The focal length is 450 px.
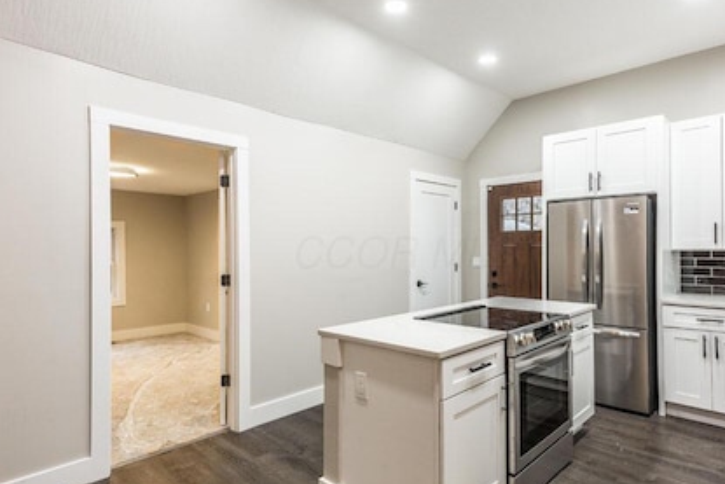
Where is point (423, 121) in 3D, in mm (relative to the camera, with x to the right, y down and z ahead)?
(670, -1259, 4646)

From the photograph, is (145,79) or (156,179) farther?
(156,179)

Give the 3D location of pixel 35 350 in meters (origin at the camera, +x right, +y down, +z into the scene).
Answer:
(-1.79, 0.60, 2.66)

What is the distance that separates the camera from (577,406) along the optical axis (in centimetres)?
287

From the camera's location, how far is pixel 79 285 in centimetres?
280

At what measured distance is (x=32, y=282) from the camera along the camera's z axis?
8.72 ft

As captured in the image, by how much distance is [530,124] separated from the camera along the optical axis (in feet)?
16.1

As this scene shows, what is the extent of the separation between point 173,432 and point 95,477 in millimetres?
711

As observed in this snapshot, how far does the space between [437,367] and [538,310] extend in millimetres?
1295

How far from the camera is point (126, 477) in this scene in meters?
2.83

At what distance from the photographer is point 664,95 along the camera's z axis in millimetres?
3889

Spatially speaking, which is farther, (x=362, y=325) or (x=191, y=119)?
(x=191, y=119)

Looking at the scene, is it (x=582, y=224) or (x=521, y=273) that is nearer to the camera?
(x=582, y=224)

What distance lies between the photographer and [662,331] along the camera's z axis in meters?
3.31

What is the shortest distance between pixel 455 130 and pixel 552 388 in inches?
130

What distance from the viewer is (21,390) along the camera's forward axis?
8.55 feet

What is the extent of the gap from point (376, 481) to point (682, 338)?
2.69 metres

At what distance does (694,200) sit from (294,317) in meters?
3.42

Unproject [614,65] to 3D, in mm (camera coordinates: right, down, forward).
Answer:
(2386, -1660, 4006)

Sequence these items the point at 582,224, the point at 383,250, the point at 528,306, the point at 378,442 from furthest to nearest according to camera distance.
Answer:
the point at 383,250, the point at 582,224, the point at 528,306, the point at 378,442

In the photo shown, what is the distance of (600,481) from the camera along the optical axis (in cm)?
243

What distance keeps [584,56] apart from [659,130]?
3.17 ft

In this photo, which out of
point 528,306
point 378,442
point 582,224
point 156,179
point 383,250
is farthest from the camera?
point 156,179
